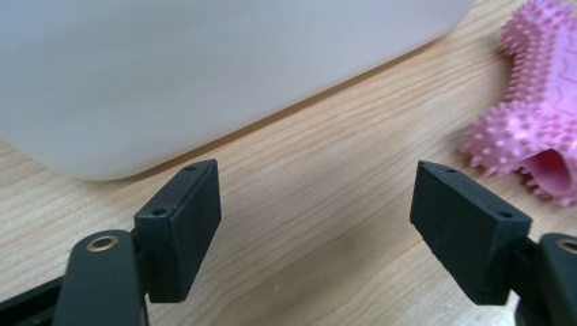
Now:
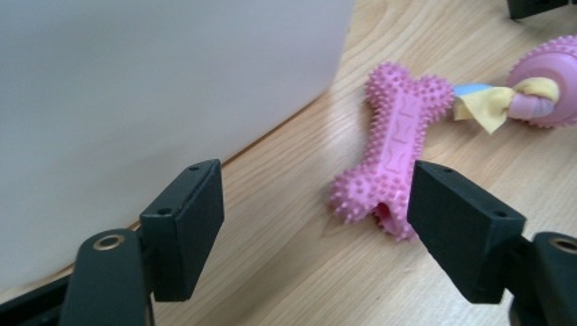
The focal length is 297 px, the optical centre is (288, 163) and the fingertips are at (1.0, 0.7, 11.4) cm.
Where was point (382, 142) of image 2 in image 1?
[546, 78]
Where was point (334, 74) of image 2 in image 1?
[465, 12]
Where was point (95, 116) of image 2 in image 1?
out of view
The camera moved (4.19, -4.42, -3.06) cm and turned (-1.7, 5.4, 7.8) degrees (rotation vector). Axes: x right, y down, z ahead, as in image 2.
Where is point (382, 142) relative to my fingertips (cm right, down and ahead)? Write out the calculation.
In image 1: (546, 78)
Lens distortion: small
Without the rotation = (546, 78) rotated by (1.7, -5.4, -7.8) degrees = (490, 44)
Disparity in x = 490 - 382 = 108 px
Pixels from centre = 490 - 288 = 202 px
Depth = (focal length * move right - pixels from centre * move ahead) / disparity = (297 * 4.19 - 202 * (-3.06)) / 108 = (1244.43 - (-618.12)) / 108 = 1862.55 / 108 = 17.2 cm
Right of the camera = (x - centre x) * depth / focal length = (382 - 288) * 17.2 / 297 = 5.4 cm
Down from the camera = (y - centre y) * depth / focal length = (142 - 163) * 17.2 / 297 = -1.2 cm
Offset = (right, down, depth) - fingertips = (5.4, -1.2, 17.2) - (1.0, 0.7, 11.4) = (4.4, -1.9, 5.8) cm
Would the fingertips close on that exact spot? no
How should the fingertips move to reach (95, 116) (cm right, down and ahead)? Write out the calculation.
In image 1: out of view, so can't triangulate
Estimated depth ≈ 10.1 cm
Right of the camera = (x - centre x) * depth / focal length = (95 - 288) * 10.1 / 297 = -6.6 cm
Down from the camera = (y - centre y) * depth / focal length = (116 - 163) * 10.1 / 297 = -1.6 cm
Offset = (right, down, depth) - fingertips = (-6.6, -1.6, 10.1) - (1.0, 0.7, 11.4) = (-7.6, -2.3, -1.3) cm
Would the fingertips close on that exact spot? no
